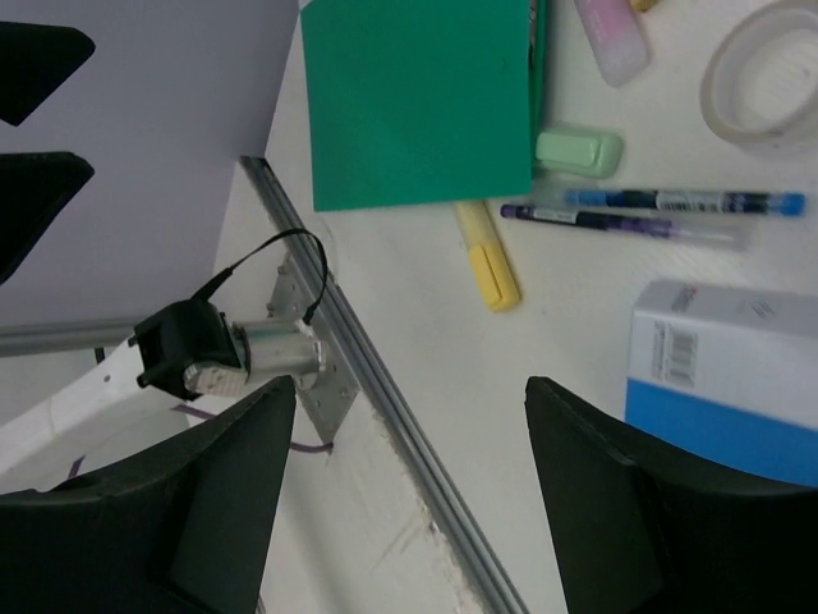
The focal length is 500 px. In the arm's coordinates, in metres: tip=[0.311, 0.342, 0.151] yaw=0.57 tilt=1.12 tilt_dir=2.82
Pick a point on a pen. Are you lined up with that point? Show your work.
Pen: pixel (652, 227)
Going straight down, the gripper lands at: (651, 344)
Error right in the picture ≈ -0.007 m
Error up in the picture ≈ 0.057 m
Picture right, in the arm's axes = (cos(yaw), sin(yaw)) = (cos(0.57), sin(0.57)) = (0.842, 0.540)
Picture up, in the arm's axes = (-sin(yaw), cos(yaw)) = (-0.540, 0.842)
Move = error right * picture right + error up * picture up = -0.007 * (0.842, 0.540) + 0.057 * (-0.540, 0.842) = (-0.037, 0.044) m
New position = tip + move = (0.311, 0.342) + (-0.037, 0.044) = (0.274, 0.386) m
Length of the move = sqrt((-0.037)^2 + 0.044^2) = 0.057 m
Lined up (within 0.02 m)? 0.057 >= 0.02, so no
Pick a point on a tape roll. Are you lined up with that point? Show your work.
Tape roll: pixel (717, 82)
Going straight down, the gripper lands at: (651, 344)
Error right in the picture ≈ 0.019 m
Error up in the picture ≈ 0.119 m
Picture right, in the arm's axes = (cos(yaw), sin(yaw)) = (cos(0.57), sin(0.57)) = (0.842, 0.540)
Picture up, in the arm's axes = (-sin(yaw), cos(yaw)) = (-0.540, 0.842)
Move = error right * picture right + error up * picture up = 0.019 * (0.842, 0.540) + 0.119 * (-0.540, 0.842) = (-0.048, 0.110) m
New position = tip + move = (0.311, 0.342) + (-0.048, 0.110) = (0.263, 0.452) m
Length of the move = sqrt((-0.048)^2 + 0.110^2) = 0.120 m
Lined up (within 0.02 m)? 0.120 >= 0.02, so no
